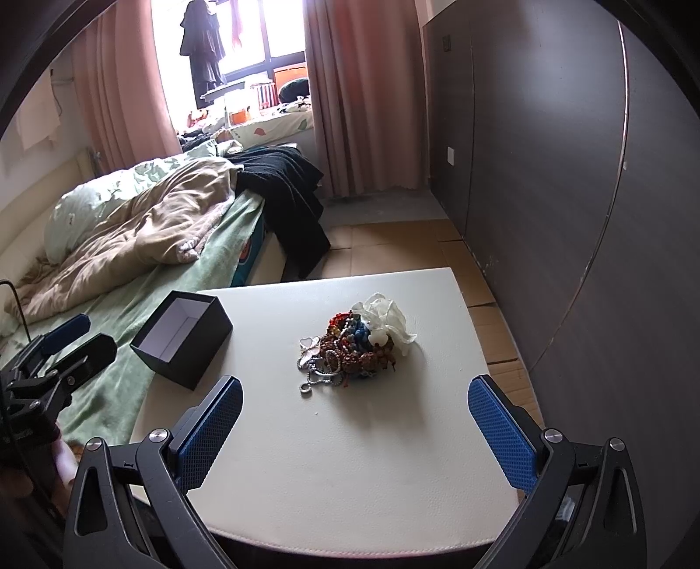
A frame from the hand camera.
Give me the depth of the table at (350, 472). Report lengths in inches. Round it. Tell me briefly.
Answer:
Looks like 8 inches.
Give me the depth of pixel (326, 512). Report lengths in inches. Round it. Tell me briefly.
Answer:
Looks like 7 inches.
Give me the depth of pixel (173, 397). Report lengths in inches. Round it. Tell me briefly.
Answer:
Looks like 11 inches.
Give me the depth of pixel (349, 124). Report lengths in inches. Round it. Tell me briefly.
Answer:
Looks like 51 inches.
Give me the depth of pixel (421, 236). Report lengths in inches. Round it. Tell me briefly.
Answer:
Looks like 51 inches.
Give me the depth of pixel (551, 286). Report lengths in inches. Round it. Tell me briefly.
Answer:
Looks like 22 inches.
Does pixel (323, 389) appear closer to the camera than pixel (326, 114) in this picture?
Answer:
Yep
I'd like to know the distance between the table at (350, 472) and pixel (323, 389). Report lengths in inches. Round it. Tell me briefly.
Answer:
~4 inches
